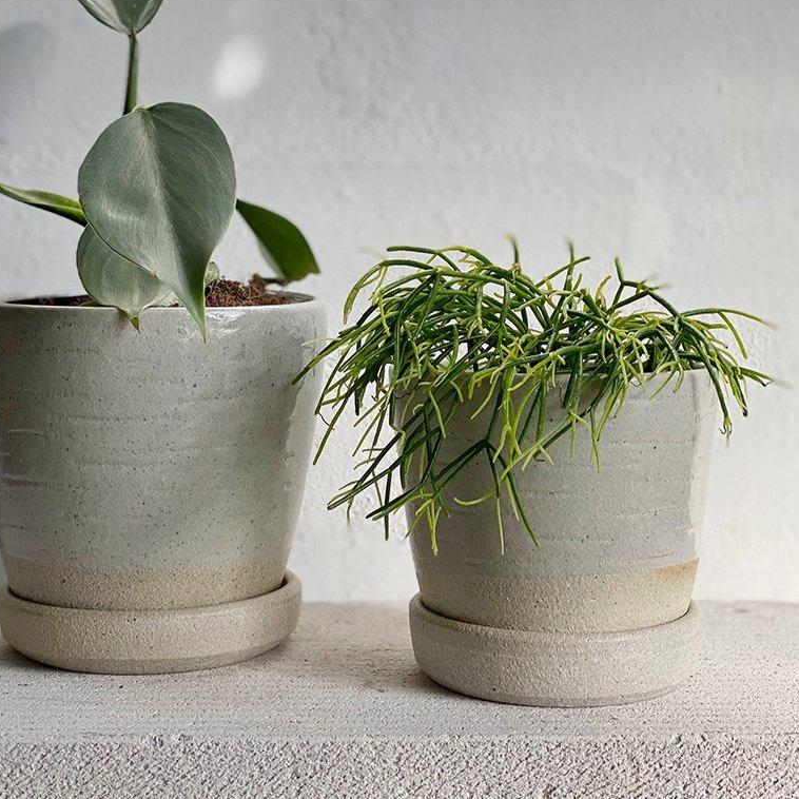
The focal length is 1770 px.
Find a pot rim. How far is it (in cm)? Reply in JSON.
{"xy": [111, 310], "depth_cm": 73.1}
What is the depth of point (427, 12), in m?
0.914
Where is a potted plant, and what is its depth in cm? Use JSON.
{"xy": [539, 465], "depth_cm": 69.2}
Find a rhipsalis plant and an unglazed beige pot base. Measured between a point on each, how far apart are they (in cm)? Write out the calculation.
Rhipsalis plant: pixel (503, 369), depth ≈ 68.7 cm
Unglazed beige pot base: pixel (149, 632), depth ≈ 75.2 cm
Gap across the image ≈ 18.3 cm
Depth gap = 75.2 − 68.7 = 6.5 cm
Total distance = √(gap across the image² + depth gap²) = √(18.3² + 6.5²) = 19.4 cm
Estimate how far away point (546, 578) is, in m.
0.703
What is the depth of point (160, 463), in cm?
74.0
